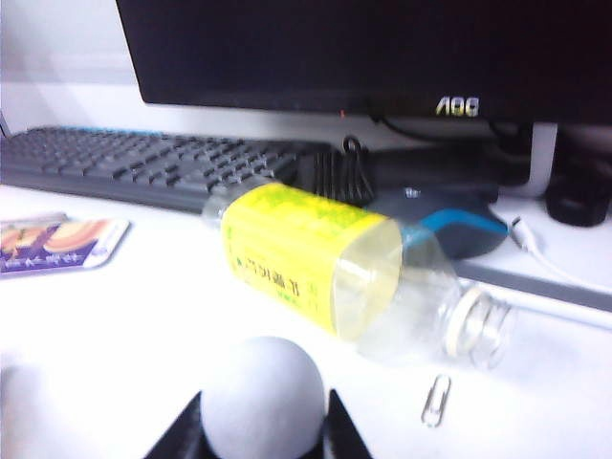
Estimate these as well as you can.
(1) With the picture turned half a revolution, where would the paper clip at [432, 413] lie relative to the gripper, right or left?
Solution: left
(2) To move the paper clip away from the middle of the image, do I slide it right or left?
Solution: right
